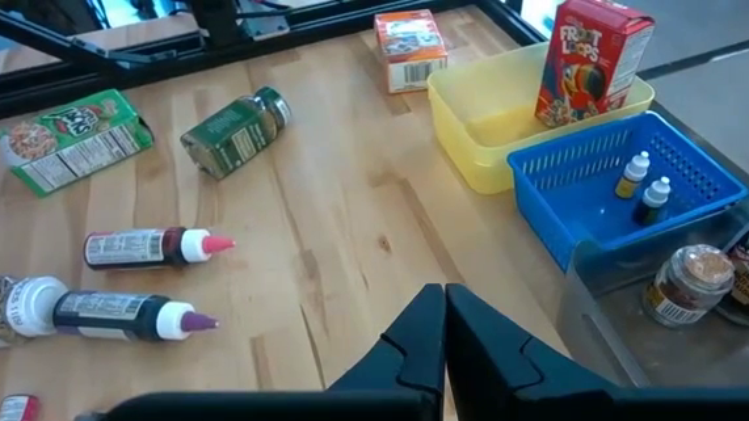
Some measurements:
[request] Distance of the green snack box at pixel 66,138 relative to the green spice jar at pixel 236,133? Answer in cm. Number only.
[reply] 17.5
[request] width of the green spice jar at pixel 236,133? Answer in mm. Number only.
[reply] 55
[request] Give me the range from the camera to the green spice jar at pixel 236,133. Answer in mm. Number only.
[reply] 426
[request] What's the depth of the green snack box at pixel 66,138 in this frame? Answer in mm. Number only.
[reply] 429
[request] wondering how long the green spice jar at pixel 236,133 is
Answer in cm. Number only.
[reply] 11.2
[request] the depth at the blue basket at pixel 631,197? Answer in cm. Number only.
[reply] 39.4
